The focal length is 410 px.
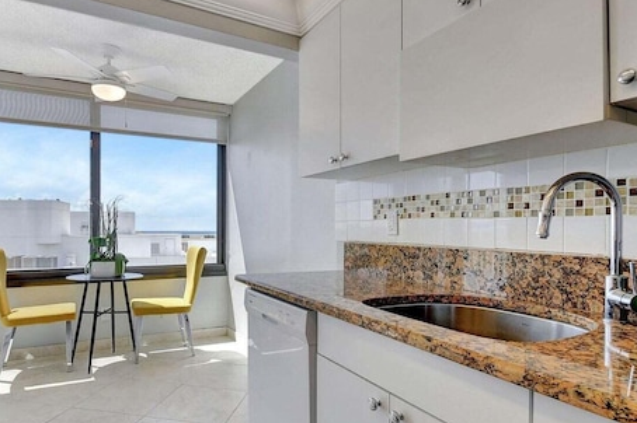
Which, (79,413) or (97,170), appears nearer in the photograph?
(79,413)

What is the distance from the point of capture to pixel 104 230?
3593 mm

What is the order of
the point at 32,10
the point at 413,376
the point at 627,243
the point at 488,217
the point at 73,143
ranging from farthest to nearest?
the point at 73,143, the point at 32,10, the point at 488,217, the point at 627,243, the point at 413,376

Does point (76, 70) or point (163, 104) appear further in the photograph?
point (163, 104)

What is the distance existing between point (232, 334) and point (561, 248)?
130 inches

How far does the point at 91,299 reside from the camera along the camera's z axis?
352 centimetres

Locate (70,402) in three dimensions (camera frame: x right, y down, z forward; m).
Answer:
(-1.58, 1.22, 2.39)

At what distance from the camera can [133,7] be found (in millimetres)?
1805

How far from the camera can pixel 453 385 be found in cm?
87

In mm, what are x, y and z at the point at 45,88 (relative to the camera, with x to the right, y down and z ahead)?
(-2326, -1046, 3251)

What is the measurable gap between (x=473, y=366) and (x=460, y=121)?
735 millimetres

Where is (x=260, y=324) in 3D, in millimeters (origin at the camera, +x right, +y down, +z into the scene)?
(-252, 479, 1698)

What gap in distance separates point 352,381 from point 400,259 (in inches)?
32.3

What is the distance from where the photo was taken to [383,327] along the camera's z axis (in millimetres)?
1029

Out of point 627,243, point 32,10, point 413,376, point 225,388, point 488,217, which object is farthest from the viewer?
point 225,388

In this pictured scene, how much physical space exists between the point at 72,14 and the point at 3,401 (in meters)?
2.44

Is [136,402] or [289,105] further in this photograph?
[289,105]

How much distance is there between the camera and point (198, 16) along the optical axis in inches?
78.1

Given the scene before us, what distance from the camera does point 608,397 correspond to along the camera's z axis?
61 centimetres

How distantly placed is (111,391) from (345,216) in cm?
198

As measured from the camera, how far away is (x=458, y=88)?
1.28 m

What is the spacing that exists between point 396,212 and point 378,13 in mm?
856

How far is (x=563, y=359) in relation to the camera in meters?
0.77
